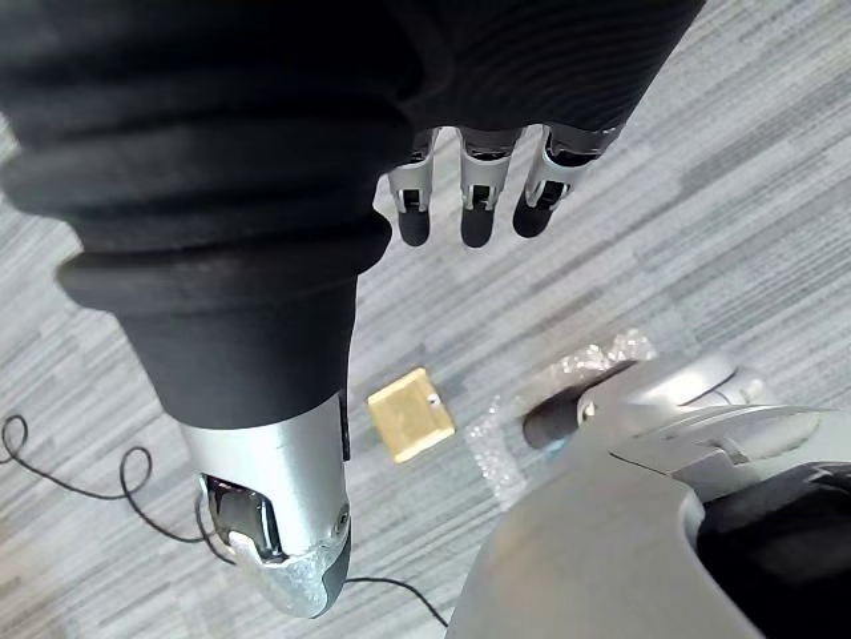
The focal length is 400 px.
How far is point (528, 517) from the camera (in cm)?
15.3
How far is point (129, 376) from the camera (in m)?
0.830
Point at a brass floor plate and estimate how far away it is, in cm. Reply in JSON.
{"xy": [411, 414], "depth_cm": 65.3}
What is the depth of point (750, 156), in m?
0.550
